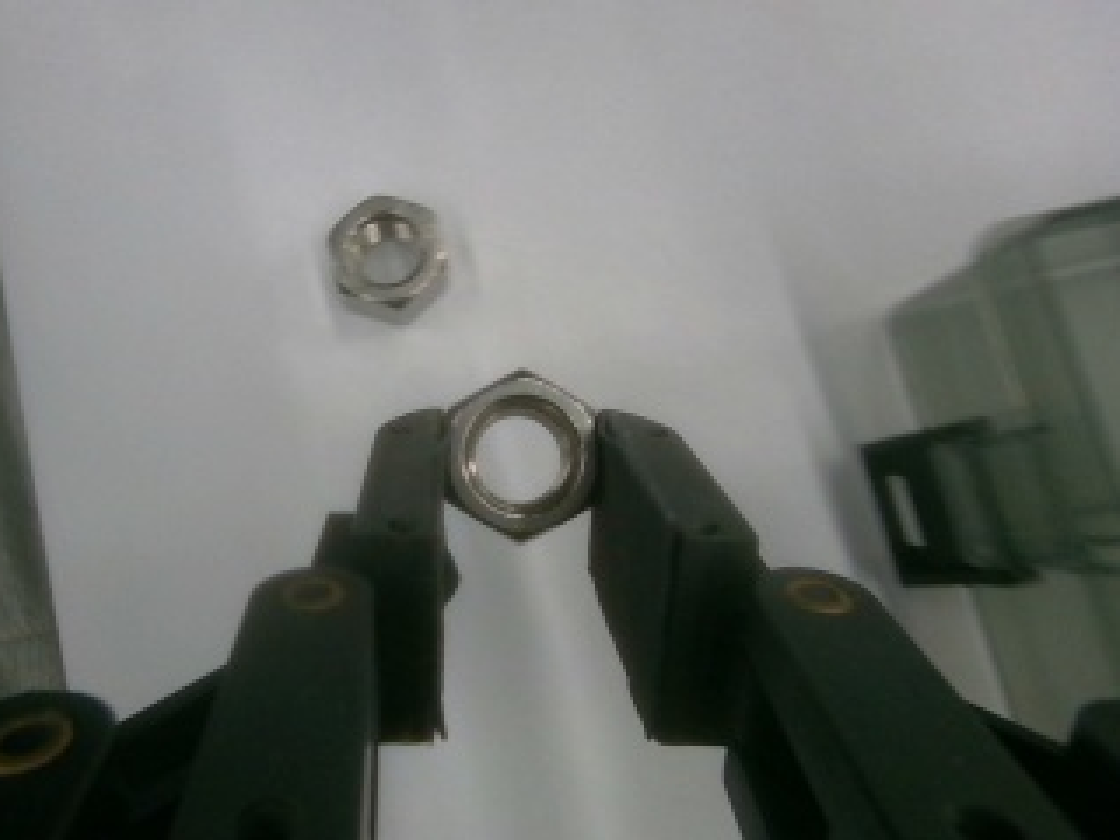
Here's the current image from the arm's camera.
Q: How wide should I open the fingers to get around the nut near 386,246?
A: 2.1cm or so.
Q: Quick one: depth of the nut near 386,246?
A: Roughly 15.3cm.
